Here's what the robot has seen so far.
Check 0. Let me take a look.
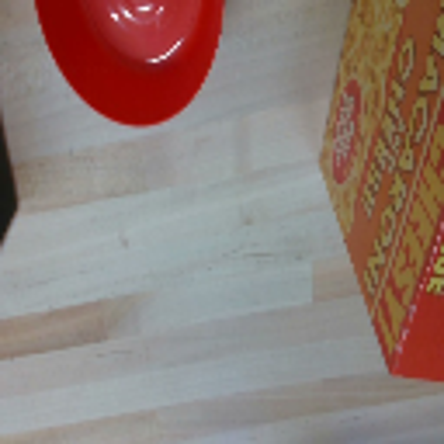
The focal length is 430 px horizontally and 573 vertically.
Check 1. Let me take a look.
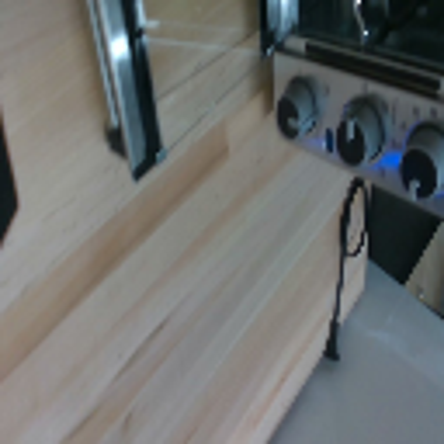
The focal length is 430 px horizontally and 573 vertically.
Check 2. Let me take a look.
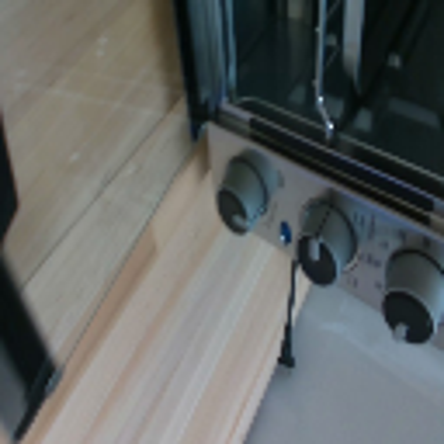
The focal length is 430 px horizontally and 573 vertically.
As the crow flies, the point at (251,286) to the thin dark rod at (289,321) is 7.5 inches.
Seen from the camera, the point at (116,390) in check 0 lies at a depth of 16.4 inches.
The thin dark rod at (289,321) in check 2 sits 27.7 inches from the camera.
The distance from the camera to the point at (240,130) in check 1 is 17.7 inches.
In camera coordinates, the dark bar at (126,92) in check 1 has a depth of 11.6 inches.
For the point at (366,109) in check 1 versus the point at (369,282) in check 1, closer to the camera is the point at (366,109) in check 1.
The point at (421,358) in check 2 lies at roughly 28.0 inches from the camera.
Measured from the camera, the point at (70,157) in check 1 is 12.3 inches away.
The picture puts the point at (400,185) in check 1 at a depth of 14.4 inches.
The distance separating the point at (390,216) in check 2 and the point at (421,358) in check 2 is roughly 21.3 inches.
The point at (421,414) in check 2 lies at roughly 26.4 inches from the camera.
